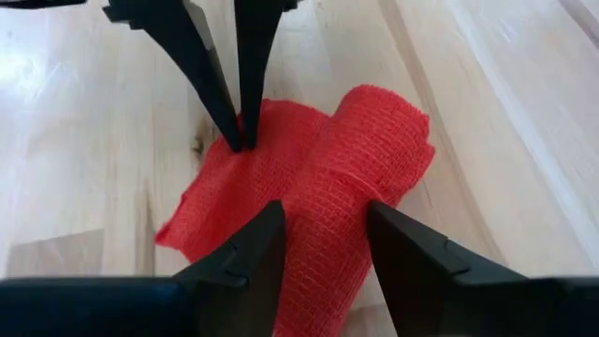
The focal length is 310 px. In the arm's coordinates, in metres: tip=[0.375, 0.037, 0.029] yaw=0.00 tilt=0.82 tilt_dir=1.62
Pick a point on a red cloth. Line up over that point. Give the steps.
Red cloth: at (328, 163)
Spot straight below the gripper: (328, 219)
Offset right in the picture ≈ 0.000 m
Offset up in the picture ≈ 0.023 m
Picture right, in the arm's axes = (cos(yaw), sin(yaw)) = (cos(0.00), sin(0.00)) = (1.000, 0.000)
Picture up, in the arm's axes = (-sin(yaw), cos(yaw)) = (0.000, 1.000)
Move = offset right * picture right + offset up * picture up = 0.000 * (1.000, 0.000) + 0.023 * (0.000, 1.000) = (0.000, 0.023) m
New position = tip + move = (0.375, 0.037) + (0.000, 0.023) = (0.375, 0.060) m
Distance to move = sqrt(0.000^2 + 0.023^2) = 0.023 m
Already lined up (within 0.02 m)? 0.023 >= 0.02, so no
